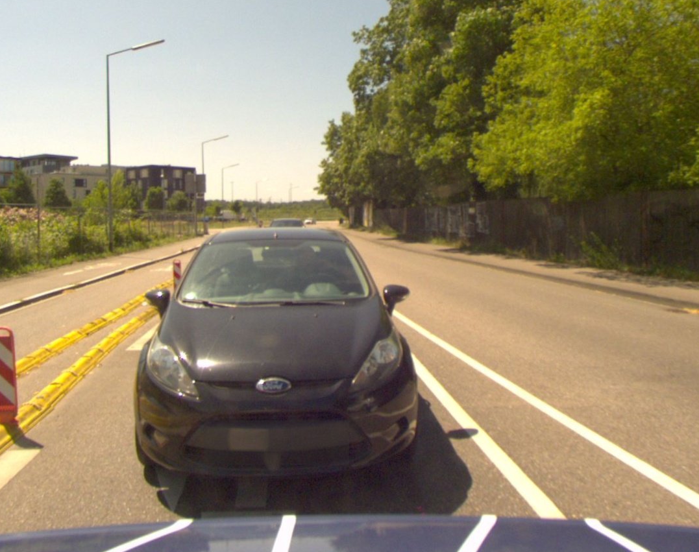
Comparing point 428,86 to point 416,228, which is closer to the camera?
point 428,86

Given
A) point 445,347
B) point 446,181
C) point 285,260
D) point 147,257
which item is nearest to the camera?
point 285,260

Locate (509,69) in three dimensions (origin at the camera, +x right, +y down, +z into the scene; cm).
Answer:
(527, -705, 2009)

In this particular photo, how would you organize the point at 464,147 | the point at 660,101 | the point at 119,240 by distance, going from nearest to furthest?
the point at 660,101 → the point at 464,147 → the point at 119,240

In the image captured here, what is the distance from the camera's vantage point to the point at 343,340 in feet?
12.0

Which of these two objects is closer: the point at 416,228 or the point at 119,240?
the point at 119,240

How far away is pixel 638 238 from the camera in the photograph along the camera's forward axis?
16012 mm

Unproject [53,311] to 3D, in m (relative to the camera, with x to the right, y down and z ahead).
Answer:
(-5.59, 0.66, 10.65)

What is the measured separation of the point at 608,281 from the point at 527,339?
285 inches

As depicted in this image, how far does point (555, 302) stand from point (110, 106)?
19.0 meters

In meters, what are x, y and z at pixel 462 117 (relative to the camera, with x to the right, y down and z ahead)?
(4.45, -6.49, 24.05)

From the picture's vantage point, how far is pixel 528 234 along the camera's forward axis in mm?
21663

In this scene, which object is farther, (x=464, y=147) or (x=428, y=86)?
(x=428, y=86)

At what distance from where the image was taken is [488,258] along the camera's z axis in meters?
21.5

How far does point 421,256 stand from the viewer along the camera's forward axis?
24.4 metres

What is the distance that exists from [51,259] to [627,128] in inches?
684

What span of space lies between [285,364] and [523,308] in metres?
8.84

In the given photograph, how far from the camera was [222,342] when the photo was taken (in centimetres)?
356

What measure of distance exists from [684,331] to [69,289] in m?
12.3

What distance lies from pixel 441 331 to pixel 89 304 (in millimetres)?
7096

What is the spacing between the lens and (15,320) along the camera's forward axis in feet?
31.8

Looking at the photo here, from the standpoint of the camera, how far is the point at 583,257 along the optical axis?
1845 cm

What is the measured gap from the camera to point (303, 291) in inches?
197
